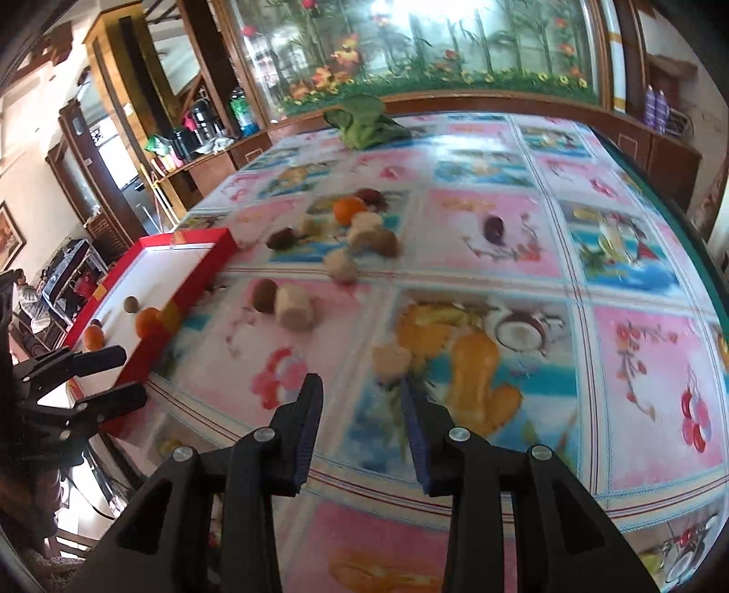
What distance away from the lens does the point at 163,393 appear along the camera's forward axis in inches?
7.32

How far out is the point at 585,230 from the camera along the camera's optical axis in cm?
19.2

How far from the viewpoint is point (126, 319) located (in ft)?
0.874

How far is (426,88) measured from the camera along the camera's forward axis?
0.957 metres

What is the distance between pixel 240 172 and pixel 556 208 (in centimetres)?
59.7

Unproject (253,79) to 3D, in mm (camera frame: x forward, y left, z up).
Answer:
(1052, 584, 1231)

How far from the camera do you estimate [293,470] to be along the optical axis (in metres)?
0.067

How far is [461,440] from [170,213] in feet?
7.910

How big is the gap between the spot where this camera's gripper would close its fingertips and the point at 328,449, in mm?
42

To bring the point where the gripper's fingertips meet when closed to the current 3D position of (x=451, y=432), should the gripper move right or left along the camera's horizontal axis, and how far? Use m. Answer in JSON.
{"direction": "right", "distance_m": 0.026}

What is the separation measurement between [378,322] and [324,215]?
17.0cm

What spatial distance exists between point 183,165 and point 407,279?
6.180 feet

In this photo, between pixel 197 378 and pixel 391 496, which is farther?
pixel 197 378

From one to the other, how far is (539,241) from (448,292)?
0.101 meters

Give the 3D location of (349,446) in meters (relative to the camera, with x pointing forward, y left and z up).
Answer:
(0.134, 0.006, -0.072)

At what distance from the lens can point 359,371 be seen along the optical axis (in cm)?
16.4

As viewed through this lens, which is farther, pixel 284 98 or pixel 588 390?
pixel 284 98

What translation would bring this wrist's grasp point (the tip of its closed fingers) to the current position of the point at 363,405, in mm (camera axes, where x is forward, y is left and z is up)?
(19, 0, -17)

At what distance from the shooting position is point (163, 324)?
0.218 metres

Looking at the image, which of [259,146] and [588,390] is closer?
[588,390]

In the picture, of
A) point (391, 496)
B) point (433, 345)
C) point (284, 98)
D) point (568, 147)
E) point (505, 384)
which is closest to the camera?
point (391, 496)

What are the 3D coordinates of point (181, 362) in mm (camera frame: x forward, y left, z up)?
(206, 157, -47)

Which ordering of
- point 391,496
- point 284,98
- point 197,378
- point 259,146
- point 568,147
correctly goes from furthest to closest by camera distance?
point 259,146 → point 284,98 → point 568,147 → point 197,378 → point 391,496

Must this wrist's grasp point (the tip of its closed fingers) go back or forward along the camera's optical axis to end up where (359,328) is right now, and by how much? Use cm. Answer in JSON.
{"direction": "forward", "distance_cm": 5.6}

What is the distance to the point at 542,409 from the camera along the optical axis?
4.66 inches

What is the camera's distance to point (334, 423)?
14.4 cm

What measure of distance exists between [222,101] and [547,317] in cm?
180.1
